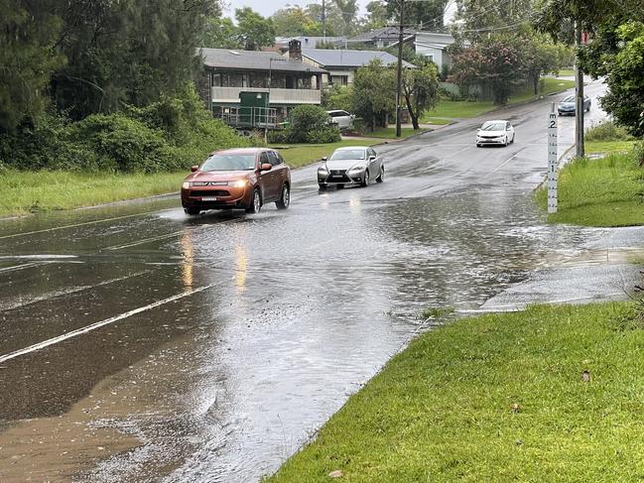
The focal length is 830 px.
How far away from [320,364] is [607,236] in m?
9.42

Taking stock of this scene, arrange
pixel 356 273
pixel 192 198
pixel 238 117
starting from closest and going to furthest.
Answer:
pixel 356 273, pixel 192 198, pixel 238 117

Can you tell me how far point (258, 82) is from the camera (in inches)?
2970

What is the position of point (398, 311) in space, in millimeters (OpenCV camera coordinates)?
(930, 858, 10102)

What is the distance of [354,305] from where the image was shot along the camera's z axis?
10.5 m

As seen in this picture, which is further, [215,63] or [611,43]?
[215,63]

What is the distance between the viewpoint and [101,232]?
19062 millimetres

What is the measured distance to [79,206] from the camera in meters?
26.4

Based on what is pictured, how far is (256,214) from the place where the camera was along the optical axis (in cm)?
2217

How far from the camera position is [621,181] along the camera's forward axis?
79.2 ft

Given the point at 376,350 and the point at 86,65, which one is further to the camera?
the point at 86,65

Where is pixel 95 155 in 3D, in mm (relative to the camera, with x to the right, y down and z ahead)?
(-9826, -3750, 36031)

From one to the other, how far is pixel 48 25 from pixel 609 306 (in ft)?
93.0

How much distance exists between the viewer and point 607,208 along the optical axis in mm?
19234

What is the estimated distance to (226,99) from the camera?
72250 mm

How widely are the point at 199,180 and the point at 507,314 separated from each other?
13985 millimetres

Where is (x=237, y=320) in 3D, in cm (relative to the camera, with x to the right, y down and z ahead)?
(-99, 93, 977)

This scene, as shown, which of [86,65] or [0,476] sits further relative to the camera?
[86,65]

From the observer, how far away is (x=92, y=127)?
124ft

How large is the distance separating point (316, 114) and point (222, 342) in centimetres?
5329

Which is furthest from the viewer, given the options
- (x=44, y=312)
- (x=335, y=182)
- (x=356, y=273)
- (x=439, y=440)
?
(x=335, y=182)

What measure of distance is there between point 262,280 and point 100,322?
10.7 ft

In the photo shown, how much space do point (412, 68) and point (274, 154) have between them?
155 feet
